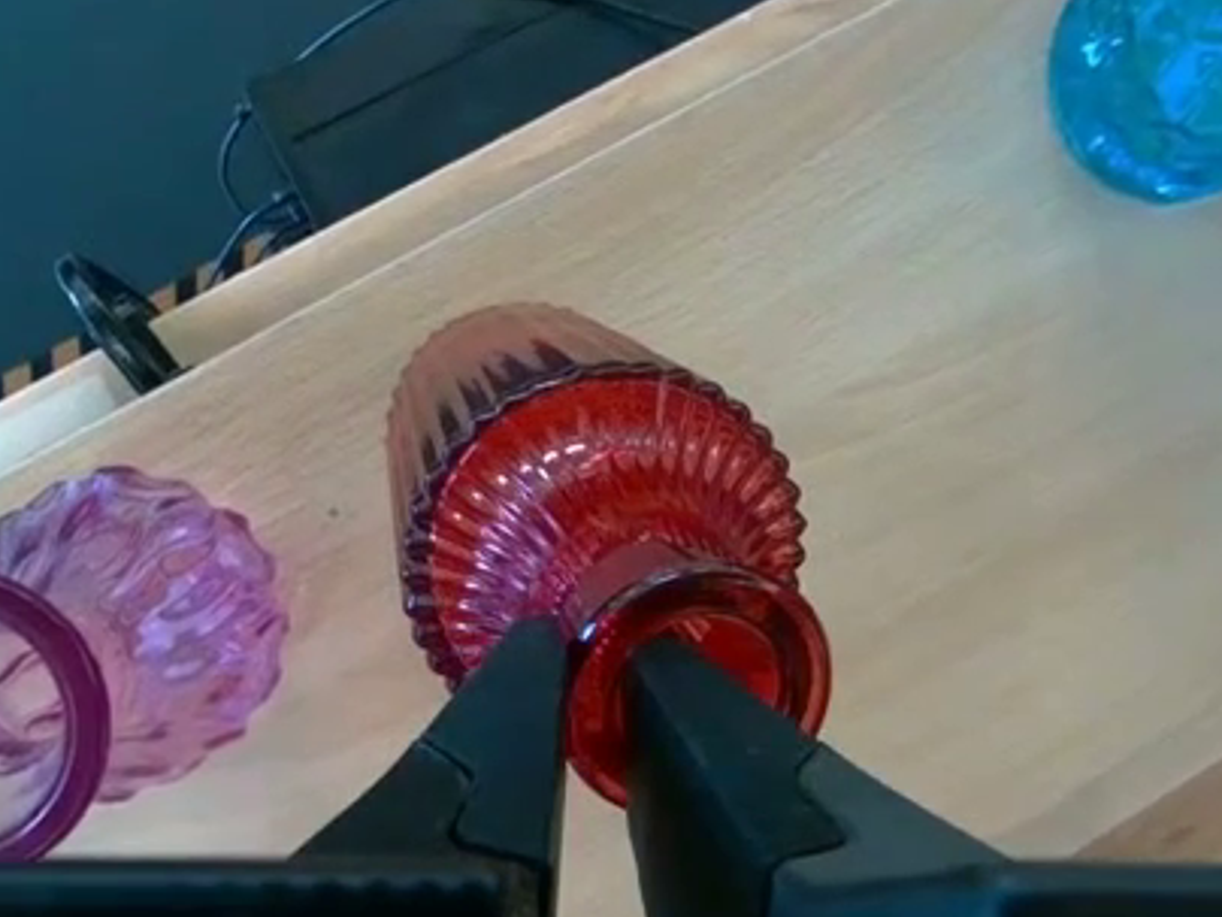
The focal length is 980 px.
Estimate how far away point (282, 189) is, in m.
0.752
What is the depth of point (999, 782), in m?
0.244
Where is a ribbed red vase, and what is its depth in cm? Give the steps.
Position in the image: (597, 497)
Endpoints: (404, 584), (796, 509)
Size in pixels = √((796 - 404)² + (584 - 509)²) = 399 px
True size ≈ 5.1 cm
Depth = focal length · true size / size in pixels = 980 · 5.1 / 399 = 12.5 cm
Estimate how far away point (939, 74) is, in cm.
23.8
